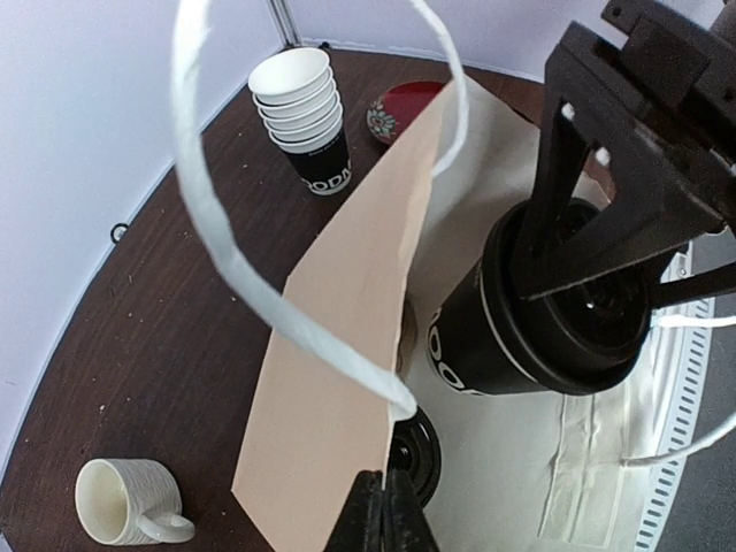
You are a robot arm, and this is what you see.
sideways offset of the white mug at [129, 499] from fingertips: left: 0.24 m
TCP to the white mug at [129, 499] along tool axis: 0.11 m
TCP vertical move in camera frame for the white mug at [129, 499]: down
